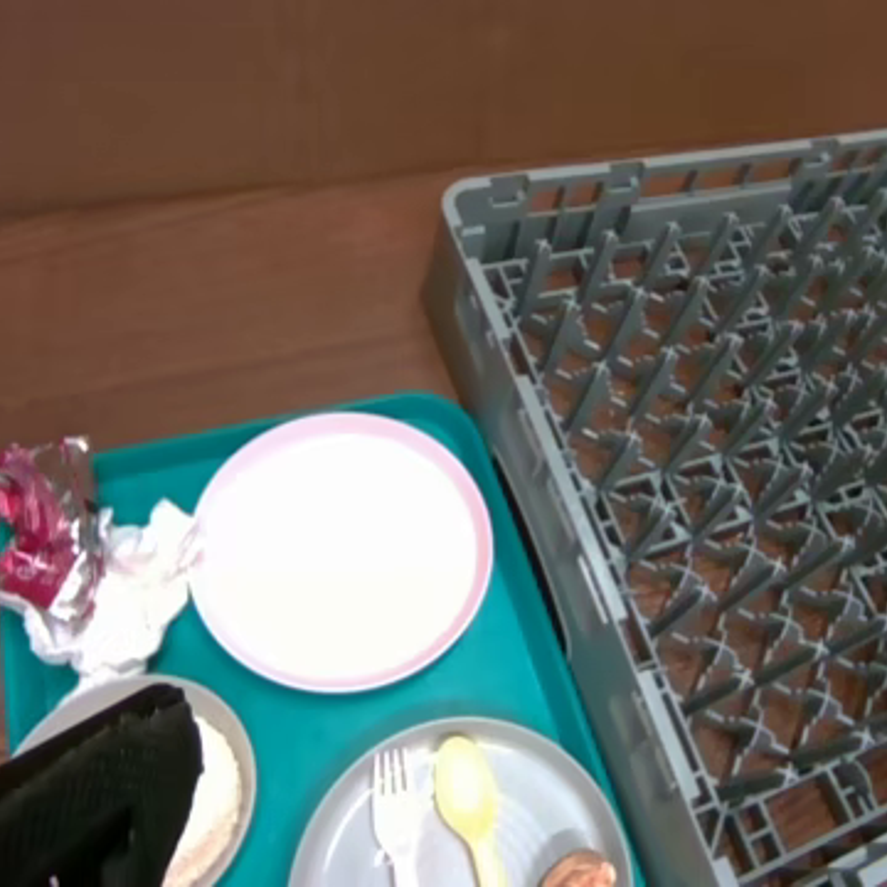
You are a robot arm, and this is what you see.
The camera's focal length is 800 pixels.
Straight-line range from the fingertips to the round pinkish-white plate located at (341,577): 17.1 in.
